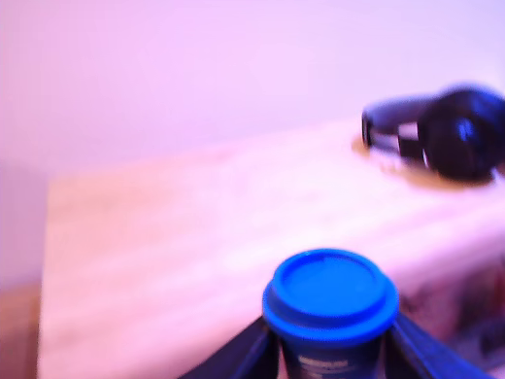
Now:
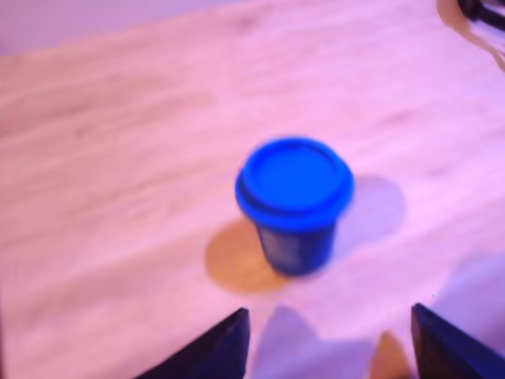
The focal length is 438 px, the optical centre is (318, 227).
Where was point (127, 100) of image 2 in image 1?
[140, 199]
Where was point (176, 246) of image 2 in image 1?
[159, 261]
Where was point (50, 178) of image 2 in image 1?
[85, 236]
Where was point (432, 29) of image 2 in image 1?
[345, 156]
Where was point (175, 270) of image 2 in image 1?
[157, 272]
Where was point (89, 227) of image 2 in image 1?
[107, 256]
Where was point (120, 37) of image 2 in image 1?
[140, 169]
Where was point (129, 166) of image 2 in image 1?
[136, 228]
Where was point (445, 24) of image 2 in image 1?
[353, 153]
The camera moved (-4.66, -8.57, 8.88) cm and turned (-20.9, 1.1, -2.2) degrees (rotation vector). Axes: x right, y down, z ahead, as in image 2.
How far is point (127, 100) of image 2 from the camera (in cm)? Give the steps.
Match in image 1: (140, 199)
Lens distortion: small
Corrected for the turn = (140, 199) rotated by (20.9, -1.1, 2.2) degrees = (116, 18)
Parallax in y = 18 − 100 = -82 px
Pixels from centre = 18 − 227 = -209 px
Depth = (focal length × move down − pixels from centre × move ahead) / parallax = (438 × (-8.57) − (-209) × 8.88) / (-82) = (-3753.66 − (-1855.92)) / (-82) = -1897.74 / (-82) = 23.1 cm
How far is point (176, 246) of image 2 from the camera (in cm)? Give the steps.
Match in image 1: (159, 261)
Lens distortion: small
Corrected for the turn = (159, 261) rotated by (20.9, -1.1, 2.2) degrees = (144, 90)
Parallax in y = 90 − 246 = -156 px
Pixels from centre = 90 − 227 = -137 px
Depth = (focal length × move down − pixels from centre × move ahead) / parallax = (438 × (-8.57) − (-137) × 8.88) / (-156) = (-3753.66 − (-1216.56)) / (-156) = -2537.1 / (-156) = 16.3 cm
